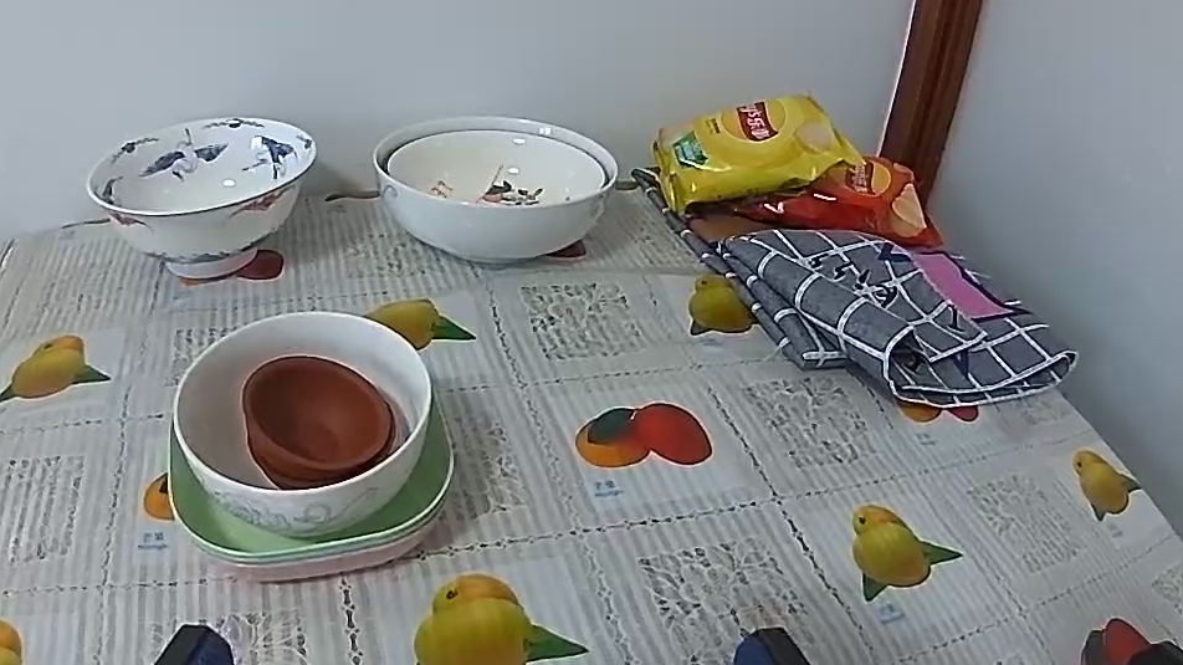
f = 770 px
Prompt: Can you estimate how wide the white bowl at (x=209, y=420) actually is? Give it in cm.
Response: The white bowl at (x=209, y=420): about 12.0 centimetres.

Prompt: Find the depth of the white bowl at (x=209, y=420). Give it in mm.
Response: Roughly 350 millimetres from the viewpoint.

